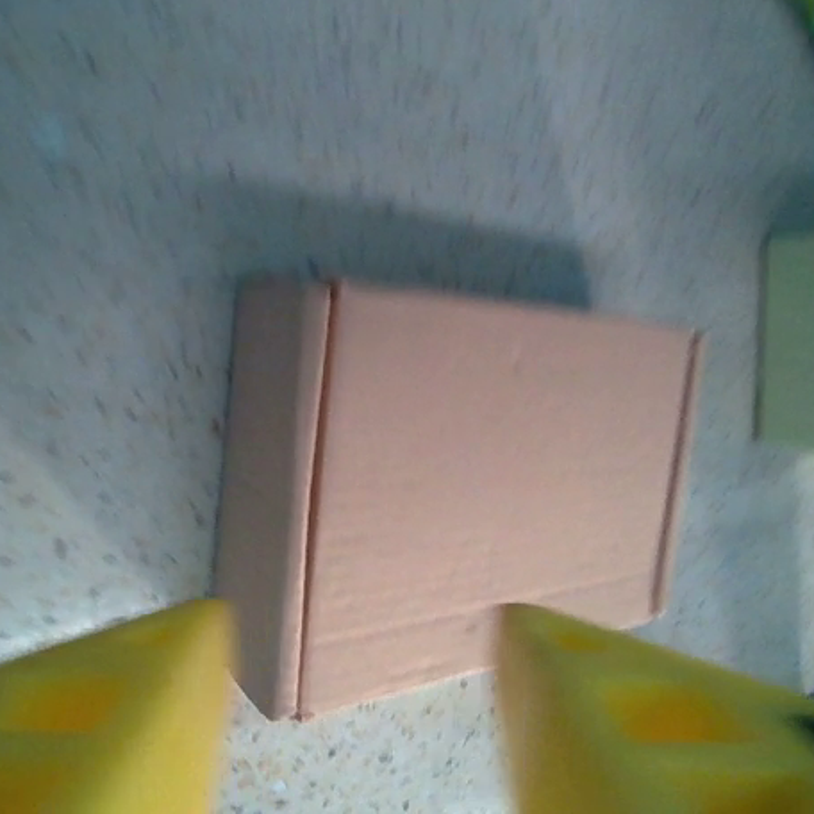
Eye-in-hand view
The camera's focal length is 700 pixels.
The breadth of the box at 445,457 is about 100 mm.
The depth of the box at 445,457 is 173 mm.
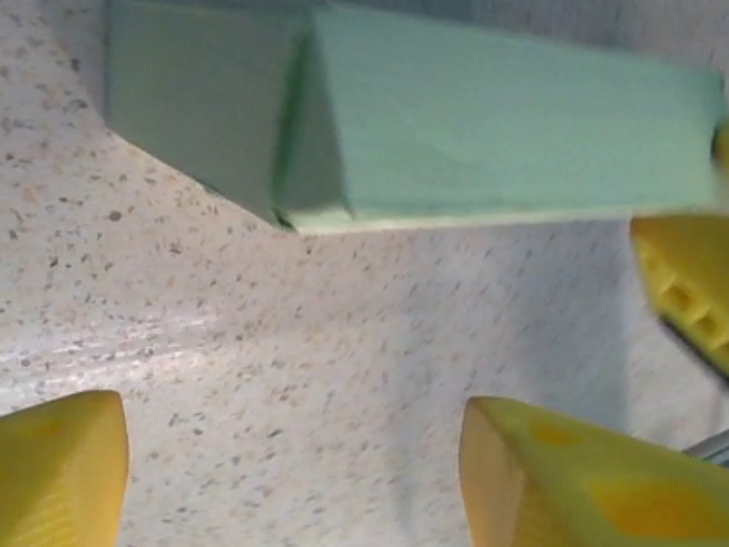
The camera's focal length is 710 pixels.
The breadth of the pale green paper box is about 41 mm.
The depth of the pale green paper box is 121 mm.
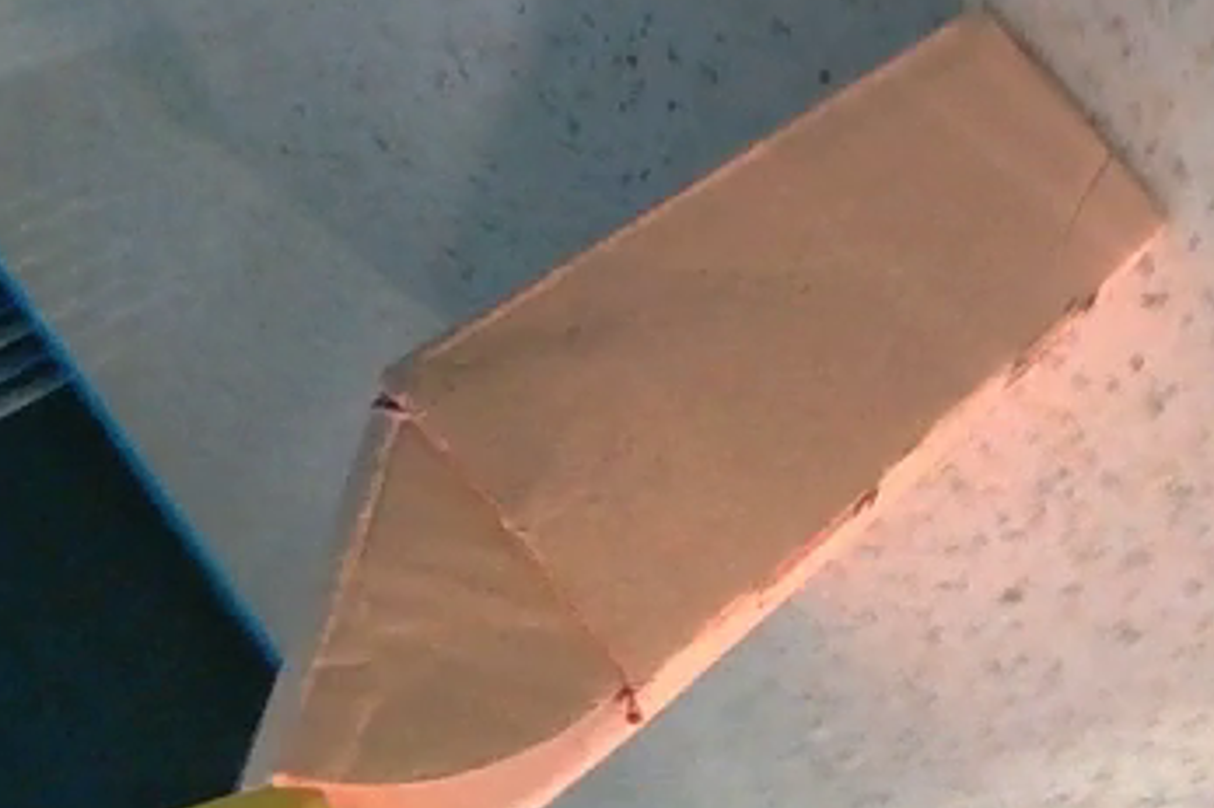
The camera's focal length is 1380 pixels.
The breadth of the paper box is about 42 mm.
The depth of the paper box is 140 mm.
